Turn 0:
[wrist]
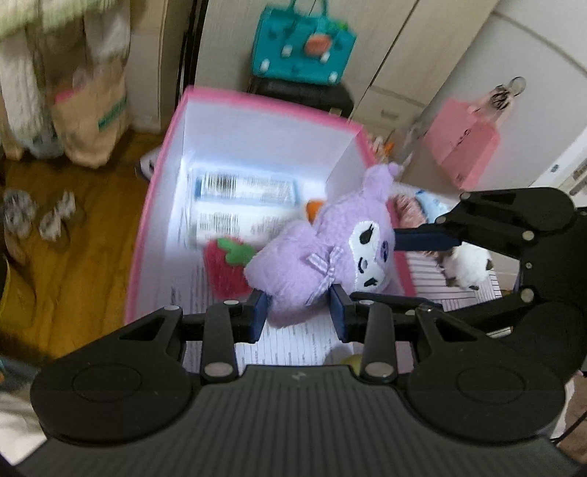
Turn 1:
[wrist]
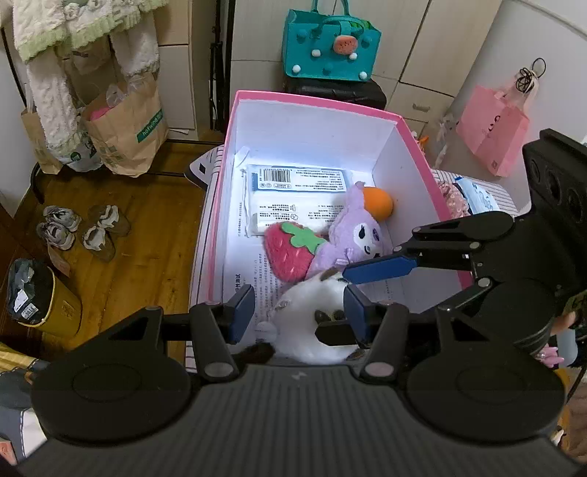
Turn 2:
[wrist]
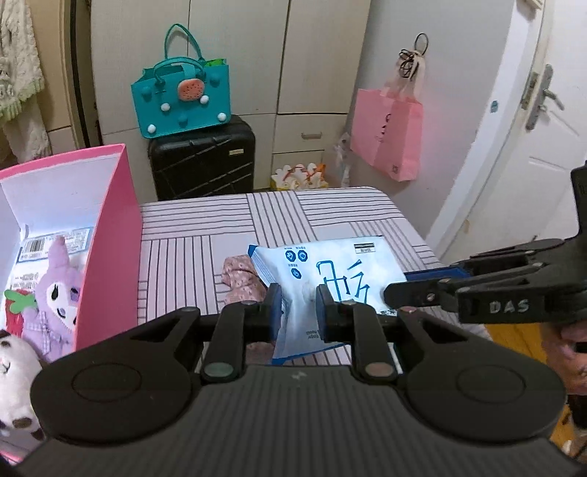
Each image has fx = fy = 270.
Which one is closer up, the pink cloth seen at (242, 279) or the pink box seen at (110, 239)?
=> The pink box.
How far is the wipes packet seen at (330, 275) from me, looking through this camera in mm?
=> 181 millimetres.
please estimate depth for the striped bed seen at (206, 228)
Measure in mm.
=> 323 millimetres.
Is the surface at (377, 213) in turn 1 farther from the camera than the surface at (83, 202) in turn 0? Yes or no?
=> No.
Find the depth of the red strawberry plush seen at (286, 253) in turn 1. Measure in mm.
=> 262 millimetres.
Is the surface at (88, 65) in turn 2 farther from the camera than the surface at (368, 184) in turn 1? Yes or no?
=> Yes.
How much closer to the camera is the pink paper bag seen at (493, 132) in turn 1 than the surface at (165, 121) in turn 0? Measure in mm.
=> 367 millimetres.
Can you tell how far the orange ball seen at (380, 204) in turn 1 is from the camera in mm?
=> 326 millimetres.
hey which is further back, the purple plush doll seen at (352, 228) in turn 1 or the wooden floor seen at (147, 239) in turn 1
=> The wooden floor.
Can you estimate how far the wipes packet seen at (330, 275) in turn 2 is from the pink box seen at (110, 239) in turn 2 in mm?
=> 170 millimetres.
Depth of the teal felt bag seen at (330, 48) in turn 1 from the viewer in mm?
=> 710 millimetres.
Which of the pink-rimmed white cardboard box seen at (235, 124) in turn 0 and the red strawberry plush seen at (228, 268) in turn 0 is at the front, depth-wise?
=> The red strawberry plush.
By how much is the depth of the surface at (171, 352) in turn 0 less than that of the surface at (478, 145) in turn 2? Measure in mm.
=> 538 millimetres.
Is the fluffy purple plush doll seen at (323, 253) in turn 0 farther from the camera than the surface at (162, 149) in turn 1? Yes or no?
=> No.
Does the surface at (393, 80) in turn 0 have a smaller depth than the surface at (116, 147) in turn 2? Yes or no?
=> No.
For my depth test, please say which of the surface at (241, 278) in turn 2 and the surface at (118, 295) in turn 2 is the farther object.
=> The surface at (241, 278) in turn 2.
